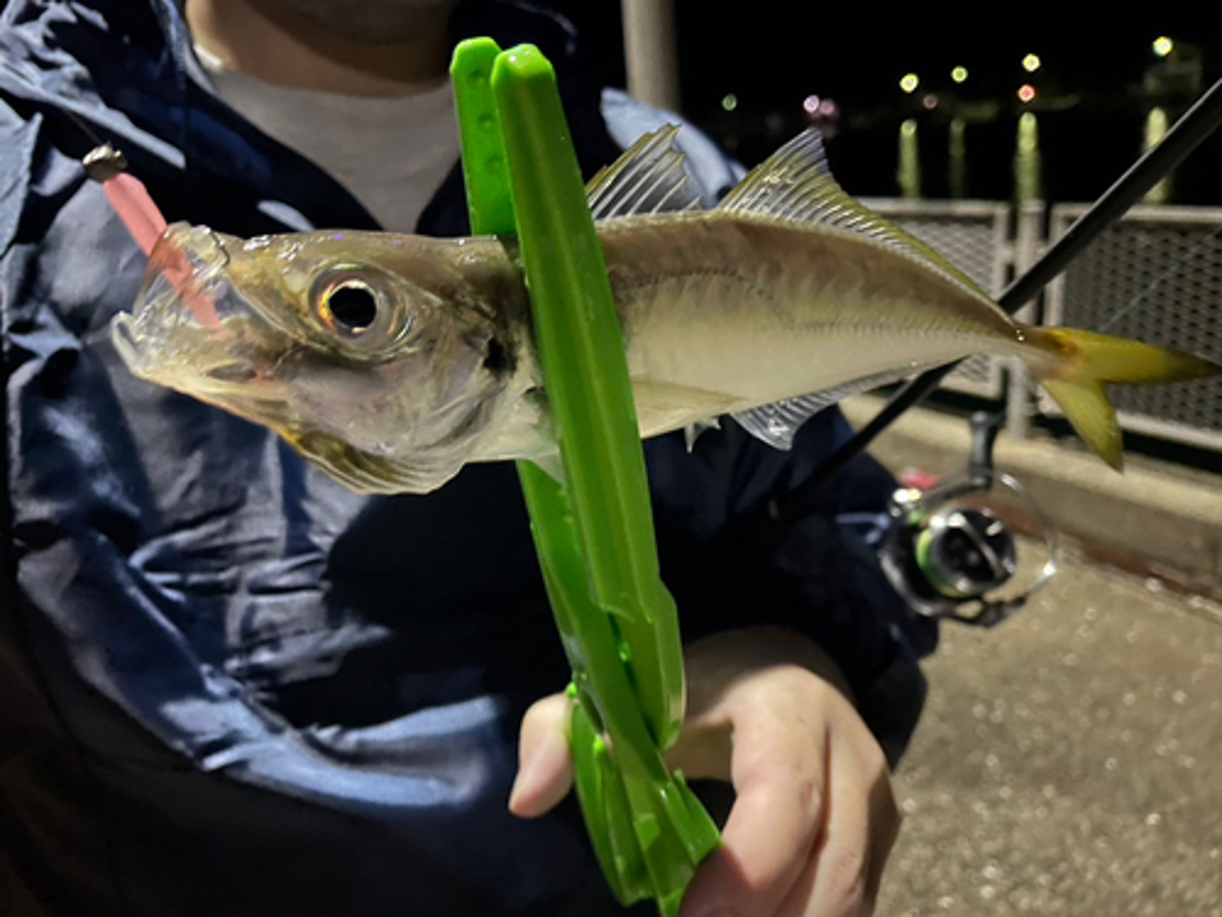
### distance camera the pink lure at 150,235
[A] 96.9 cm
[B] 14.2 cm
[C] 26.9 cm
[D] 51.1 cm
[C]

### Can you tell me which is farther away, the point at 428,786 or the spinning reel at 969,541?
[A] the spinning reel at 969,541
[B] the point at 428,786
[A]

